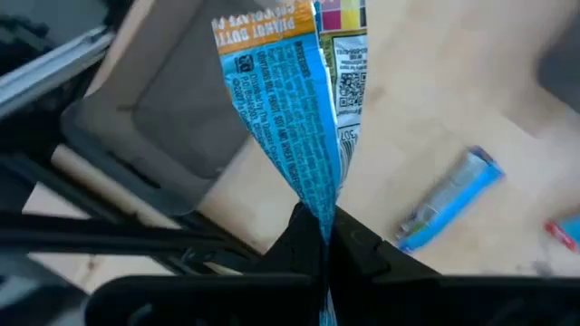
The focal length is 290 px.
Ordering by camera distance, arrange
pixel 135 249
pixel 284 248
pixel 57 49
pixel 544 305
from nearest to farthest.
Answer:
pixel 544 305
pixel 284 248
pixel 135 249
pixel 57 49

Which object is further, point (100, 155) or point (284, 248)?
point (100, 155)

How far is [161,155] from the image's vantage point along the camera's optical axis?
12.90 inches

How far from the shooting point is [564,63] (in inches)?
11.31

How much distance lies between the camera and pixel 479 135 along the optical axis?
1.008ft

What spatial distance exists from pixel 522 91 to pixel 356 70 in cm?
31.0

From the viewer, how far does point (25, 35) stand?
302 millimetres

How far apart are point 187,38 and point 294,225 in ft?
0.930

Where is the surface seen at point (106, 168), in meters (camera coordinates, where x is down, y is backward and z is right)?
(0.004, -0.326, -0.208)

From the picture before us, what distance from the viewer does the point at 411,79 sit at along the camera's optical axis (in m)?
0.299

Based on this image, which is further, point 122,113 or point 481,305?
point 122,113

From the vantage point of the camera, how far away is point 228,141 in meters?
0.321

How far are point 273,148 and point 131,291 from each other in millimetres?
52

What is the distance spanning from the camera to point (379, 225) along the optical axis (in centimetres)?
33.4

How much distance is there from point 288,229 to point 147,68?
0.299m

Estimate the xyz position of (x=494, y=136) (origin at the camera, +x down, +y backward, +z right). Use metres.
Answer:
(-0.031, -0.307, 0.213)

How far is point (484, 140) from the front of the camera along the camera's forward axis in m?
0.308

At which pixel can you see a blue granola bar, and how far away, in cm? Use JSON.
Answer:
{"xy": [292, 109], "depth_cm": 7.9}
